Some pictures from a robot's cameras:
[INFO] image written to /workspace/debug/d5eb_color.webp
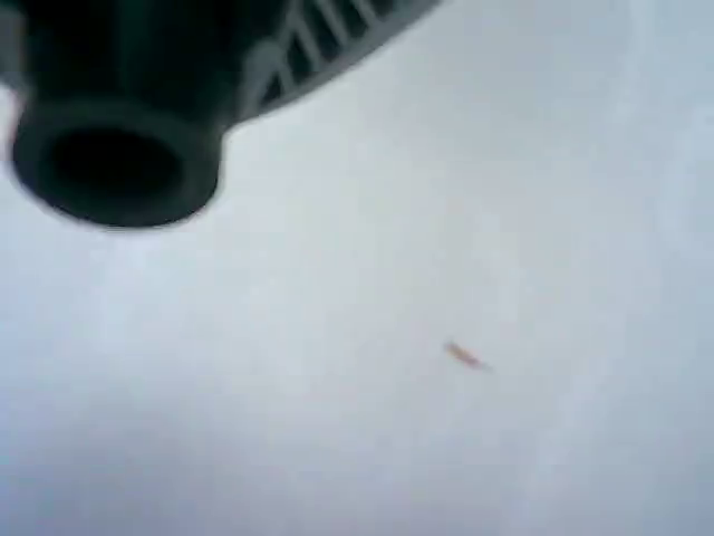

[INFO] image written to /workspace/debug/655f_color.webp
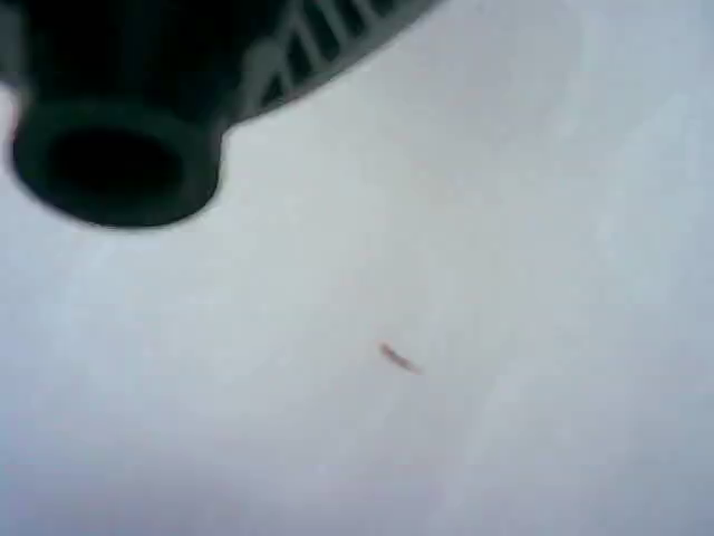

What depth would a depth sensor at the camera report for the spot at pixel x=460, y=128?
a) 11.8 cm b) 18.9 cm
b)
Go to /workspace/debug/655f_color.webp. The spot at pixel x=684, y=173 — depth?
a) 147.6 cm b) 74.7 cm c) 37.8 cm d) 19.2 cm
d)
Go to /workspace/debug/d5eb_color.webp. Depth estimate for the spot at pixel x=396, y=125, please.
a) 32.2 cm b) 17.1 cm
b)
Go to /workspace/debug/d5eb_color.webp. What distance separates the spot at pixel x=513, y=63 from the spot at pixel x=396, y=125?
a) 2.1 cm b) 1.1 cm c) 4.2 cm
c)
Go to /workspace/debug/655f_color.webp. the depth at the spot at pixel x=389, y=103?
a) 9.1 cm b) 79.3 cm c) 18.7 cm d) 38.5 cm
c)
